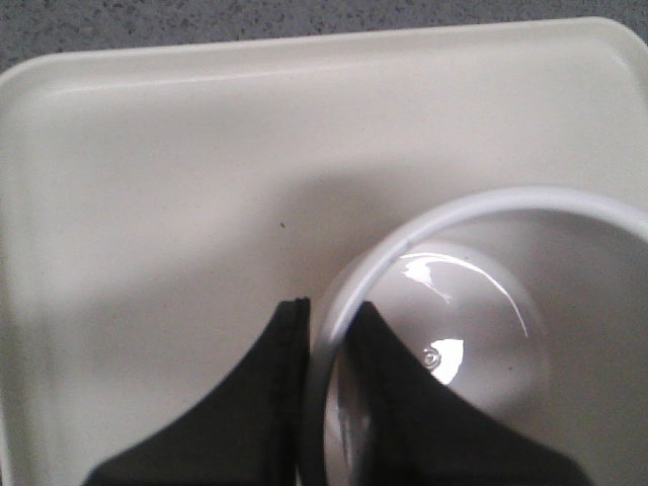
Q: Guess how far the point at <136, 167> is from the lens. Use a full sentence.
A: The range from the camera to the point at <136, 167> is 18.3 cm.
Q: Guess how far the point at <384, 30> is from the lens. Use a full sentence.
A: The range from the camera to the point at <384, 30> is 22.7 cm.
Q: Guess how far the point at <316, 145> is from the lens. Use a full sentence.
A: The range from the camera to the point at <316, 145> is 20.4 cm.
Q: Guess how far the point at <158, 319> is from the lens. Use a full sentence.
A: The range from the camera to the point at <158, 319> is 17.4 cm.
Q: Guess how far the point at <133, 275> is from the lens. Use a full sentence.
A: The range from the camera to the point at <133, 275> is 17.5 cm.
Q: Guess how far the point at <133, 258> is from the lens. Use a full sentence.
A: The range from the camera to the point at <133, 258> is 17.6 cm.
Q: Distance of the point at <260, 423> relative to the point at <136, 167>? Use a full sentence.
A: The direct distance between the point at <136, 167> and the point at <260, 423> works out to 13.8 cm.
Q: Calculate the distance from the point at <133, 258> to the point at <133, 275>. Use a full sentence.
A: Going straight from the point at <133, 258> to the point at <133, 275> covers 0.6 cm.
